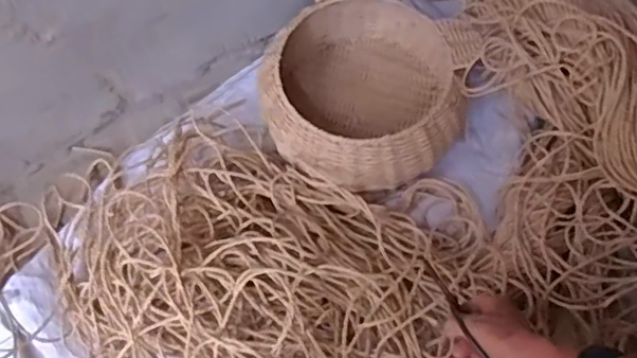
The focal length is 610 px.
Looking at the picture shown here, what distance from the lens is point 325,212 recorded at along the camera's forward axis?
88.2 centimetres

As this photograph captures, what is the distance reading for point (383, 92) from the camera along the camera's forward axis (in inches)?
40.50

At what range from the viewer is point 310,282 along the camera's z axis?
81.5cm

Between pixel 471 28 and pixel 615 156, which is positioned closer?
pixel 615 156

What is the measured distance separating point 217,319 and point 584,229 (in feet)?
1.63

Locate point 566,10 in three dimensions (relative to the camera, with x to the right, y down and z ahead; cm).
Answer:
(31.5, -21.3, 77.1)

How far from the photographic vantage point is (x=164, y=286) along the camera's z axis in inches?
30.83

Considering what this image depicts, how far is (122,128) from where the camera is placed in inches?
40.48

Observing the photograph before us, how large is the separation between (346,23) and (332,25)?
0.94 inches

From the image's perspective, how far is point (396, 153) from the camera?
0.85 m

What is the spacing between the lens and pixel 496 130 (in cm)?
94.8

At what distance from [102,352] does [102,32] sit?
44.6cm

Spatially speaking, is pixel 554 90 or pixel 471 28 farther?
pixel 471 28

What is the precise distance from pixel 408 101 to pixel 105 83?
0.48m

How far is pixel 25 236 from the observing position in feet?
3.12

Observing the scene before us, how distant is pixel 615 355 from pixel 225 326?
479mm

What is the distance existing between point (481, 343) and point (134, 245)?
494mm

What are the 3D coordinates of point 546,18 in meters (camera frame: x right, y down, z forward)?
(0.293, -0.204, 0.780)

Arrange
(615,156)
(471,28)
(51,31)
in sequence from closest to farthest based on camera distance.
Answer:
(615,156)
(51,31)
(471,28)

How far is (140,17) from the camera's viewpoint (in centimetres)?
90.5

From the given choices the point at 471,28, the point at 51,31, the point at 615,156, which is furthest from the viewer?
the point at 471,28

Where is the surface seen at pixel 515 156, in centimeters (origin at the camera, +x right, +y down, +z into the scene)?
(30.0, -3.4, 91.1)

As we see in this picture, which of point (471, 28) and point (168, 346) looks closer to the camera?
point (168, 346)
